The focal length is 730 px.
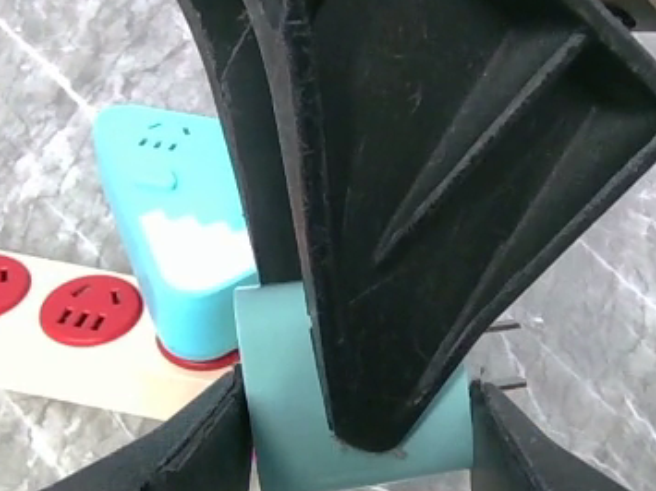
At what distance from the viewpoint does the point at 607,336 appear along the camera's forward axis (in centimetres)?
30.4

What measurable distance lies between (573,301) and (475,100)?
0.733 ft

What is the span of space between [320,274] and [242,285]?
0.456 ft

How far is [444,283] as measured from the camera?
12.0cm

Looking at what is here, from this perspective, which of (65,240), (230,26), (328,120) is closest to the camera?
(328,120)

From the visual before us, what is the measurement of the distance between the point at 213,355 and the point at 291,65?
0.566 ft

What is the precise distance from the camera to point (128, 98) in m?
0.372

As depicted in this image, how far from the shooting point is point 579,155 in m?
0.117

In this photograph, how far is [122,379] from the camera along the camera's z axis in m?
0.264

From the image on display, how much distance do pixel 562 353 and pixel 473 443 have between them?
0.597 feet

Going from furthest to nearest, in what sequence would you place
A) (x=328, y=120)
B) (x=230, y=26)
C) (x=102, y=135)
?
1. (x=102, y=135)
2. (x=230, y=26)
3. (x=328, y=120)

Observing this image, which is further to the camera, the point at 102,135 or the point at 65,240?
the point at 65,240

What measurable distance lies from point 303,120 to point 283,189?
0.049 metres

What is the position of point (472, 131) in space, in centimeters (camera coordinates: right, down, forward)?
(2.2, -1.7, 11.2)

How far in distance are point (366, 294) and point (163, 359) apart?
16.4cm

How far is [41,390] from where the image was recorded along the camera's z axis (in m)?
0.281

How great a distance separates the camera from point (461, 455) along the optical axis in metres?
0.134

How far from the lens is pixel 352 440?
12.4 cm

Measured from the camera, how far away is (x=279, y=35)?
0.313ft

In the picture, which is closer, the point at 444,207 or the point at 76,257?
the point at 444,207

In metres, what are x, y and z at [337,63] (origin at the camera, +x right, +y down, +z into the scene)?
(0.002, -0.025, 0.104)

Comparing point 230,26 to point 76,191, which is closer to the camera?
point 230,26

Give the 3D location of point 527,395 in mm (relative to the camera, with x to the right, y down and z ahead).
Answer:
(83, 63, 292)
